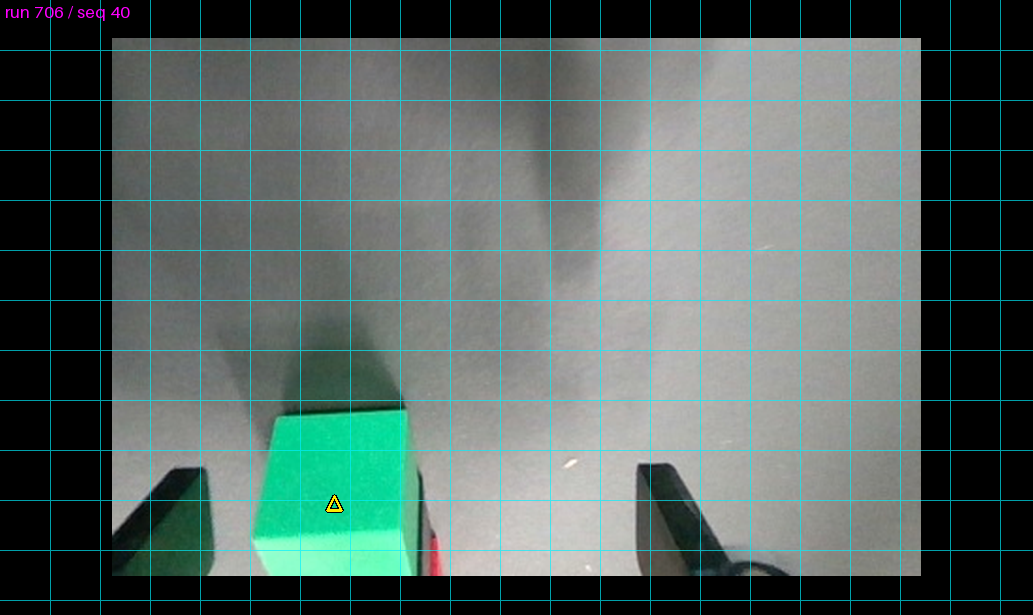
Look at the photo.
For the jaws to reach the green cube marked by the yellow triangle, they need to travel 2.1 centimeters left, 0.1 centimeters up and 0.2 centimeters forward.
